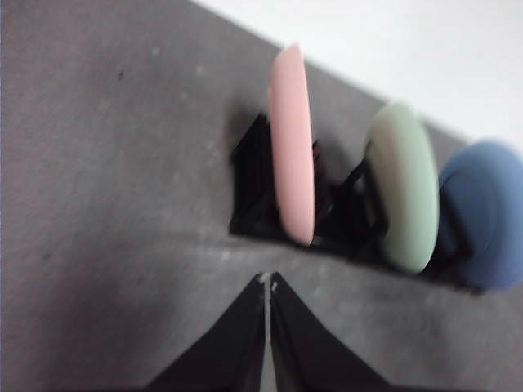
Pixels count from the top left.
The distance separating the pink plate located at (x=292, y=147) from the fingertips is 0.185 m.
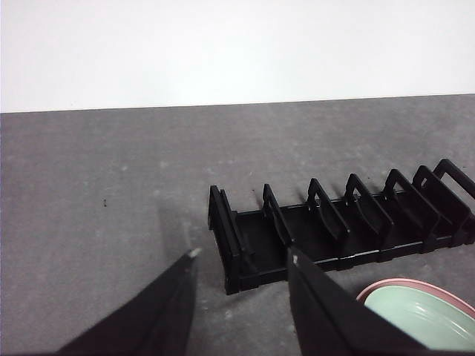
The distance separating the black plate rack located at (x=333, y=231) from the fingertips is 0.372 m.
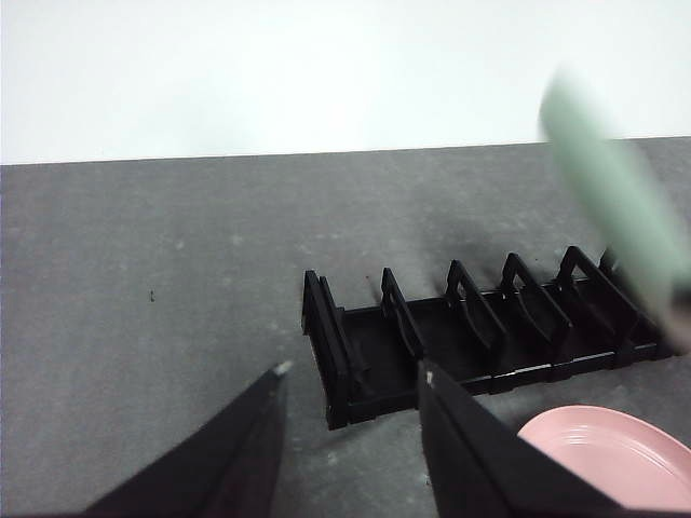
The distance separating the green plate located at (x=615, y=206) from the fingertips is 0.227 m.
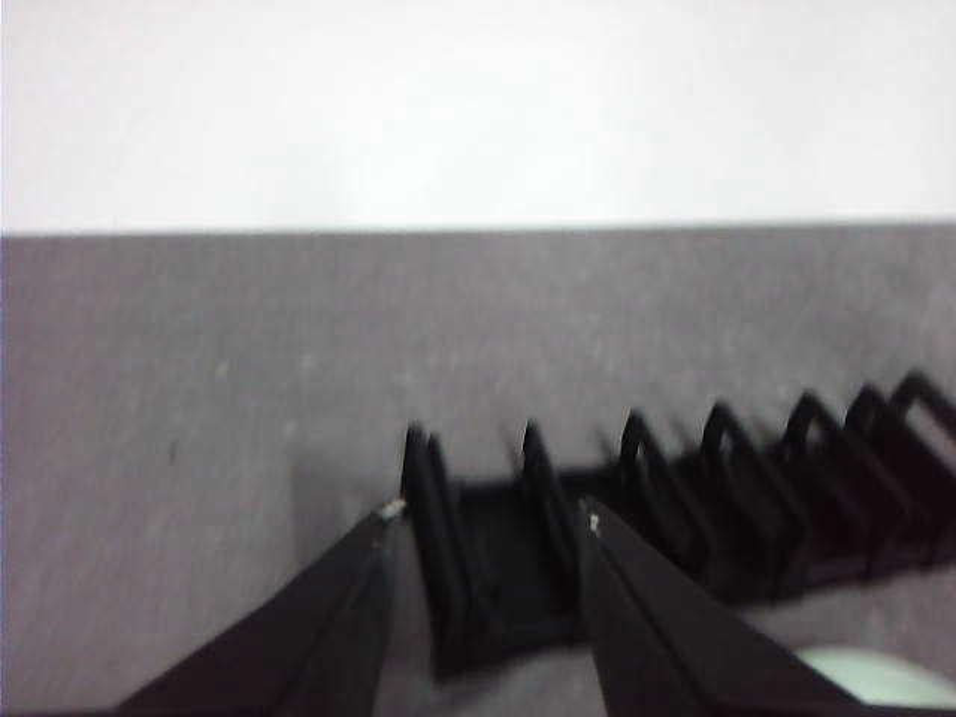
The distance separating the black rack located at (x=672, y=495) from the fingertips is 0.308 m.
